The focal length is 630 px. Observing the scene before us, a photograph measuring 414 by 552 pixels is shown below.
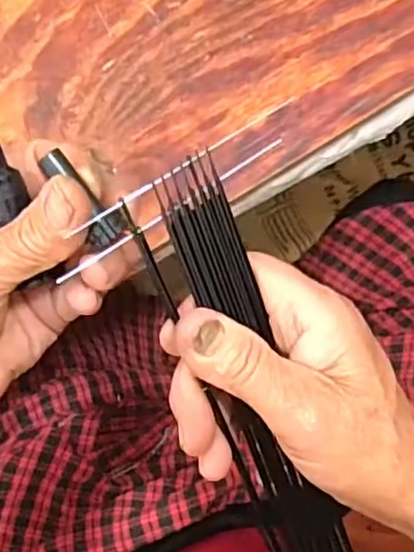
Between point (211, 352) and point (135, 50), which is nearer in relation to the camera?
point (211, 352)

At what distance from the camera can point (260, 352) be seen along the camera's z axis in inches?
9.48

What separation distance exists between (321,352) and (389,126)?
0.22m

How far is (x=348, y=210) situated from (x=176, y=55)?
12.70 inches

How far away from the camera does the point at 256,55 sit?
15.41 inches

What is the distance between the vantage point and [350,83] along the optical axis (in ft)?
1.28

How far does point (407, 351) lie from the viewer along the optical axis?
0.52 metres

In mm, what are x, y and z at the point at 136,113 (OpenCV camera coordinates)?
(-41, -88, 388)

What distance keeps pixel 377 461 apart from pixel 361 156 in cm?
97.6

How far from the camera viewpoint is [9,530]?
47.0cm

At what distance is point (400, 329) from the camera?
539 mm

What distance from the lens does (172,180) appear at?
9.36 inches

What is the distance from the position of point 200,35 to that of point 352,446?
26.2 centimetres

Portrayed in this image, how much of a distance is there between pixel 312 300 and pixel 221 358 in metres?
0.04

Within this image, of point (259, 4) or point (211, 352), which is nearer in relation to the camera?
point (211, 352)

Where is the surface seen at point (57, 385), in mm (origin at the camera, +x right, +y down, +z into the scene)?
(-133, 99, 549)

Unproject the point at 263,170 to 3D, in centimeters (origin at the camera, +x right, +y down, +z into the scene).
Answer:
(3.2, -5.6, 38.1)

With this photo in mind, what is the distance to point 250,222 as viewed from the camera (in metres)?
1.13

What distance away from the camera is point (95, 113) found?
388 mm

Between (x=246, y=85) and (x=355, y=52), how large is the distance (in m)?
0.06
